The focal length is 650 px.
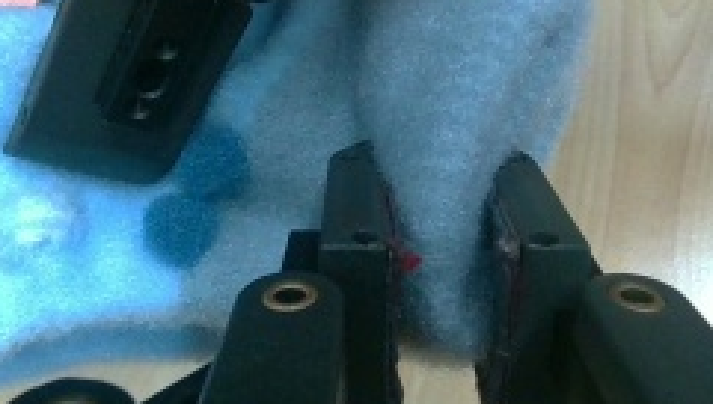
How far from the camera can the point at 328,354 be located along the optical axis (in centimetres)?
6.2

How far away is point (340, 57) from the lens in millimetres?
111

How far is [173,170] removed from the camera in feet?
0.346

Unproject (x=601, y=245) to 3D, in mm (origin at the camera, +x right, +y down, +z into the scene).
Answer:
(72, 13, 189)

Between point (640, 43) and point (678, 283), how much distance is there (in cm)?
8.3

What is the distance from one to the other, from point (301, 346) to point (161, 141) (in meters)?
0.053

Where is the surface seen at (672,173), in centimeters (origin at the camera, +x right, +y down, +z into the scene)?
(9.6, -0.9, 19.3)

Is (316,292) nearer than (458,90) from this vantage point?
Yes

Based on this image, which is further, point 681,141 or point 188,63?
point 681,141

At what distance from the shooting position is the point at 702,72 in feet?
0.669

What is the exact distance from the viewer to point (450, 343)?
8.7cm

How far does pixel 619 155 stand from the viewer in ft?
0.651

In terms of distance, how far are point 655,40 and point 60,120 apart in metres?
0.186

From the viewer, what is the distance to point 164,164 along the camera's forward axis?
0.346 feet

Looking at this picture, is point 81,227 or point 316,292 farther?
point 81,227

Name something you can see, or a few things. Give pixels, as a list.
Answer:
- blue glove (182, 176)

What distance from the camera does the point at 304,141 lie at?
0.102 m

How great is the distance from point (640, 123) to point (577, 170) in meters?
0.026
